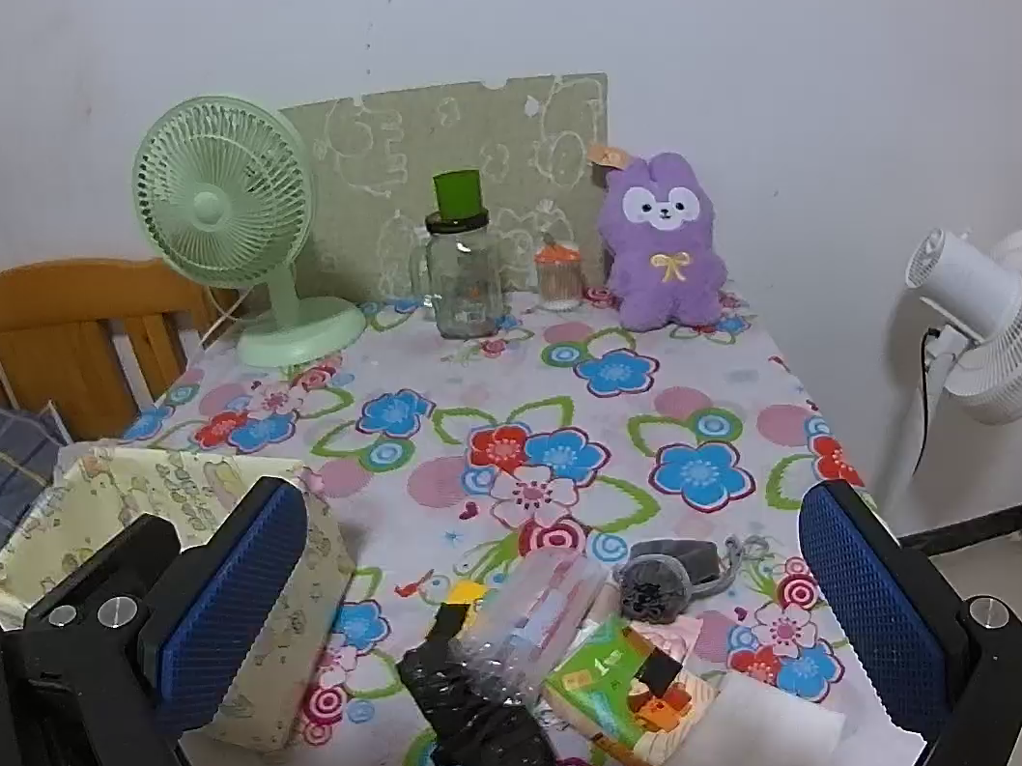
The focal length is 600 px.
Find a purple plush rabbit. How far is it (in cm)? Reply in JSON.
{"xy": [655, 216], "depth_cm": 67.2}
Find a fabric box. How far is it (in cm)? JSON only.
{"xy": [108, 487], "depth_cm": 33.5}
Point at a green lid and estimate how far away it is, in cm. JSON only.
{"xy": [457, 190], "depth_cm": 62.9}
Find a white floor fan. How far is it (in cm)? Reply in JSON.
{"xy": [1015, 308], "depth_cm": 59.9}
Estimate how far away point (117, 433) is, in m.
0.89
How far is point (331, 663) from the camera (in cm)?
29.5
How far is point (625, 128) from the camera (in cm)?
72.9
